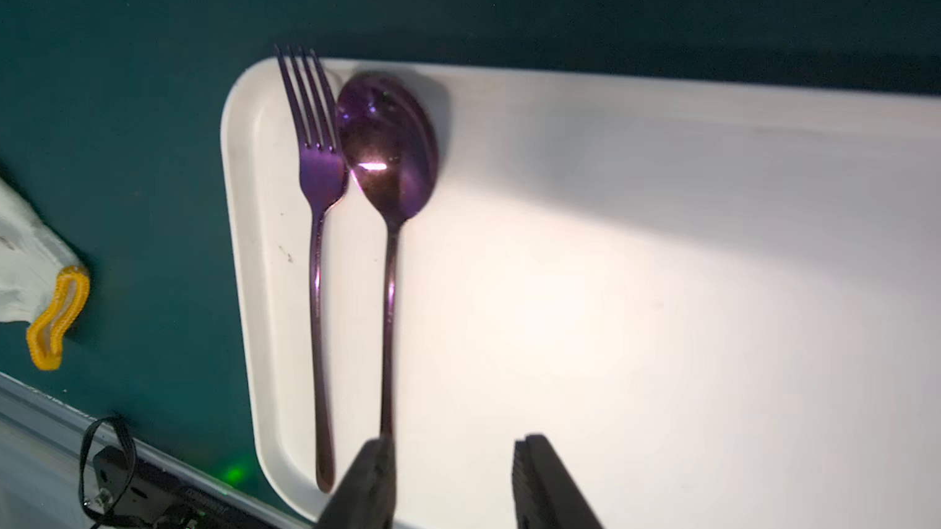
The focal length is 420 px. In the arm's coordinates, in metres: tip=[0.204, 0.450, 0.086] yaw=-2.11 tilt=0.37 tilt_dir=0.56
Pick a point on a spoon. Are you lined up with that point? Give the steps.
Spoon: pixel (388, 149)
Spot straight below the gripper: (521, 326)
Gap right in the image: about -0.048 m
Gap up in the image: about 0.062 m
Image right, in the arm's axes = (cos(yaw), sin(yaw)) = (cos(-2.11), sin(-2.11)) = (-0.513, -0.858)
Image up, in the arm's axes = (-sin(yaw), cos(yaw)) = (0.858, -0.513)
Move = gap right * image right + gap up * image up = -0.048 * (-0.513, -0.858) + 0.062 * (0.858, -0.513) = (0.078, 0.009) m
Target = tip + move = (0.204, 0.450) + (0.078, 0.009) = (0.282, 0.459) m
Distance to move = sqrt(0.078^2 + 0.009^2) = 0.079 m
Lined up (within 0.02 m)? 0.079 >= 0.02, so no
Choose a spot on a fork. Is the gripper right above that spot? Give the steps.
Fork: pixel (320, 163)
Spot straight below the gripper: (521, 326)
Gap right in the image: about -0.082 m
Gap up in the image: about 0.056 m
Image right, in the arm's axes = (cos(yaw), sin(yaw)) = (cos(-2.11), sin(-2.11)) = (-0.513, -0.858)
Image up, in the arm's axes = (-sin(yaw), cos(yaw)) = (0.858, -0.513)
Move = gap right * image right + gap up * image up = -0.082 * (-0.513, -0.858) + 0.056 * (0.858, -0.513) = (0.090, 0.042) m
Target = tip + move = (0.204, 0.450) + (0.090, 0.042) = (0.294, 0.492) m
Distance to move = sqrt(0.090^2 + 0.042^2) = 0.099 m
Lined up (within 0.02 m)? 0.099 >= 0.02, so no
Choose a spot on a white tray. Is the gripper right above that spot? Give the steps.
White tray: pixel (688, 297)
Spot straight below the gripper: (521, 326)
Gap right in the image: about 0.055 m
Gap up in the image: about 0.020 m
Image right, in the arm's axes = (cos(yaw), sin(yaw)) = (cos(-2.11), sin(-2.11)) = (-0.513, -0.858)
Image up, in the arm's axes = (-sin(yaw), cos(yaw)) = (0.858, -0.513)
Move = gap right * image right + gap up * image up = 0.055 * (-0.513, -0.858) + 0.020 * (0.858, -0.513) = (-0.011, -0.057) m
Target = tip + move = (0.204, 0.450) + (-0.011, -0.057) = (0.193, 0.393) m
Distance to move = sqrt((-0.011)^2 + (-0.057)^2) = 0.058 m
Lined up (within 0.02 m)? 0.058 >= 0.02, so no
